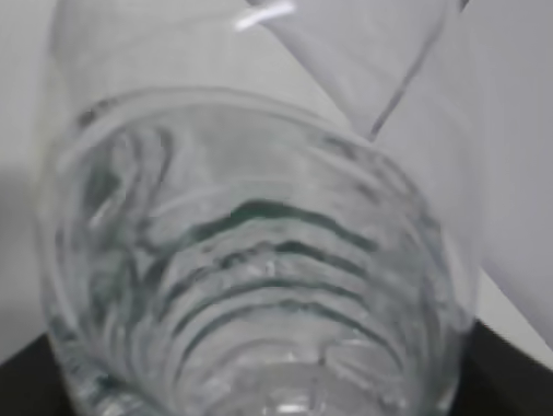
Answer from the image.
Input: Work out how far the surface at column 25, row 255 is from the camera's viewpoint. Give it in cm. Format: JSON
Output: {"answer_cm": 27.0}
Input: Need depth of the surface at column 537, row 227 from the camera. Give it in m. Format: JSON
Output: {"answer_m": 0.384}
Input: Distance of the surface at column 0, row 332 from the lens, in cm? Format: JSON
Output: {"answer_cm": 23.8}
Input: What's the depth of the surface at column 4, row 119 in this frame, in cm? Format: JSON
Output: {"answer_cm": 33.1}
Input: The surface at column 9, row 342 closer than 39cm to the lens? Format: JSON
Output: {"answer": true}
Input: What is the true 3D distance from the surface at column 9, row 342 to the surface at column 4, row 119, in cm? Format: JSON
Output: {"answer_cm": 15.7}
